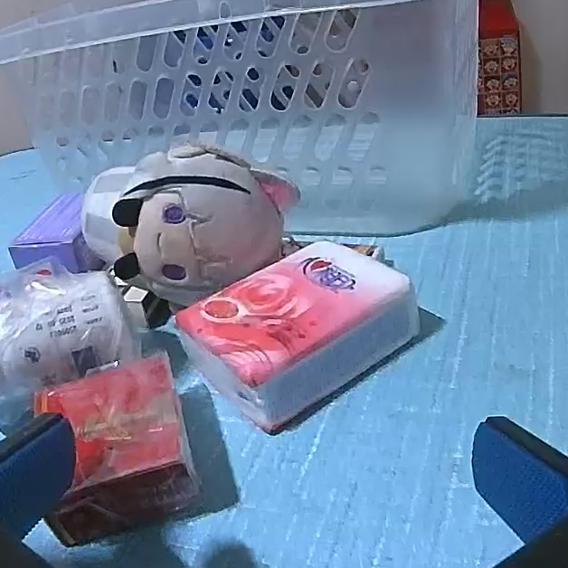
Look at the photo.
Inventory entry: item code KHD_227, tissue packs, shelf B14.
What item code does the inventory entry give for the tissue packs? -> KHD_227
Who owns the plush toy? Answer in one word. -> Unknown
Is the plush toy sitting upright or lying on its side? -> The plush toy is lying on its side.
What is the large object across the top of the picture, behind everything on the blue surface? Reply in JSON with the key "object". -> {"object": "translucent plastic basket with slotted holes"}
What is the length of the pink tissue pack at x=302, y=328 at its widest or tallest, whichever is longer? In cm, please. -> 8.0 cm
